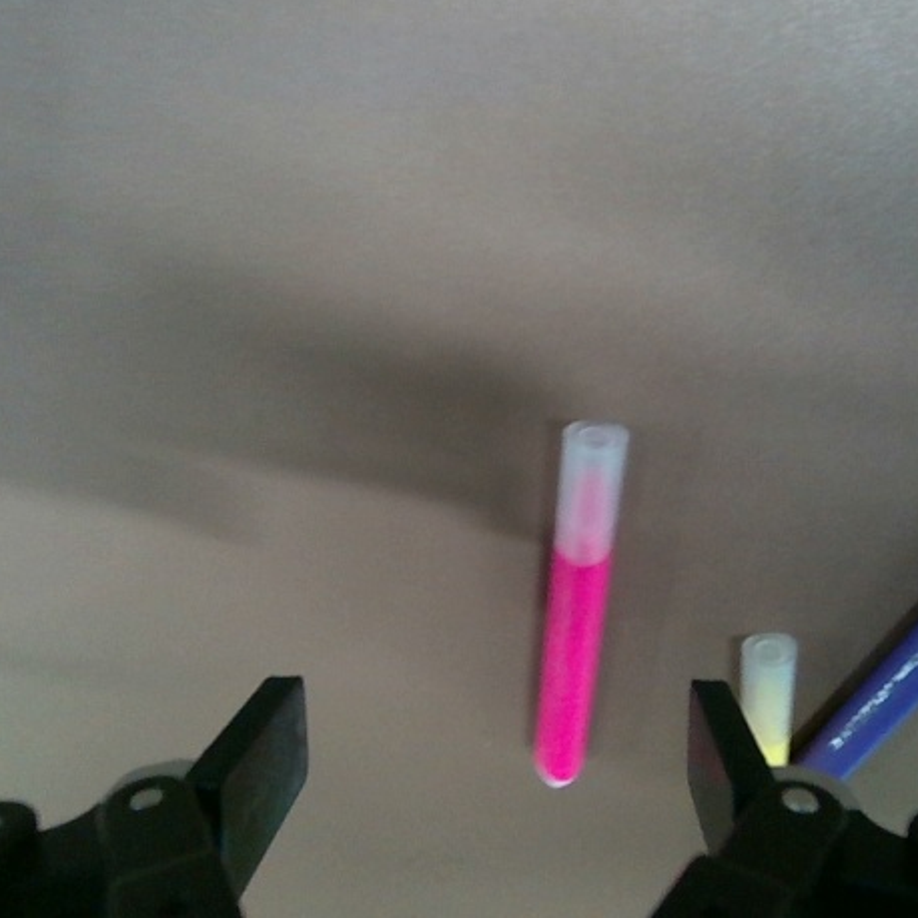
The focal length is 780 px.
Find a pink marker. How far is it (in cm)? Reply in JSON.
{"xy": [578, 620], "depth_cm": 21.2}
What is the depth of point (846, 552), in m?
0.208
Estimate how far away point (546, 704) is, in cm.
23.2
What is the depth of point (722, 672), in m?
0.232
